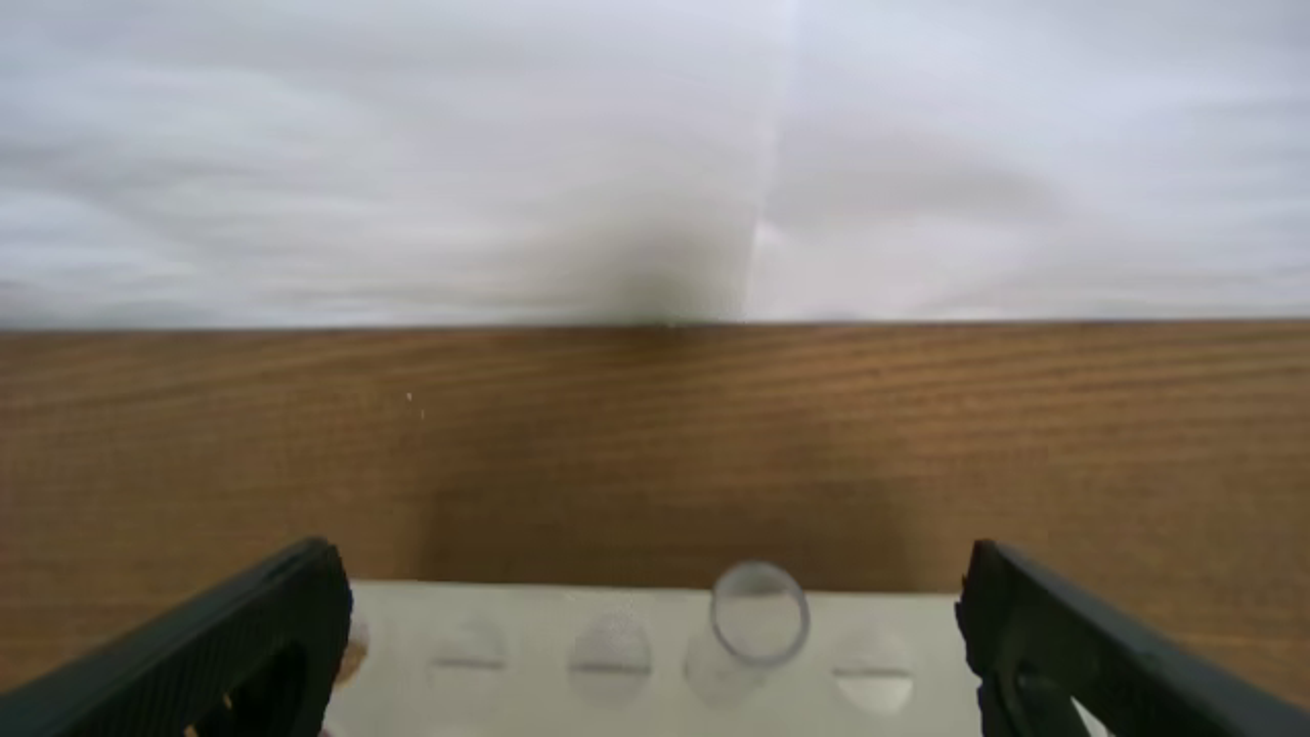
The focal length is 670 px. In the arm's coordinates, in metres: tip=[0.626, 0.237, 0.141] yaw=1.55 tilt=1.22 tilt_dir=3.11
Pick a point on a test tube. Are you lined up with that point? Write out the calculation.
Test tube: at (752, 641)
Spot straight below the gripper: (668, 661)
Gap right in the image ≈ 0.018 m
Gap up in the image ≈ 0.005 m
Image right, in the arm's axes = (cos(yaw), sin(yaw)) = (cos(1.55), sin(1.55)) = (0.021, 1.000)
Image up, in the arm's axes = (-sin(yaw), cos(yaw)) = (-1.000, 0.021)
Move = gap right × image right + gap up × image up = 0.018 × (0.021, 1.000) + 0.005 × (-1.000, 0.021) = (-0.005, 0.018) m
Target = tip + move = (0.626, 0.237) + (-0.005, 0.018) = (0.621, 0.255) m
Length of the move = √((-0.005)² + 0.018²) = 0.019 m
Lined up (within 0.02 m)? 0.019 < 0.02, so yes
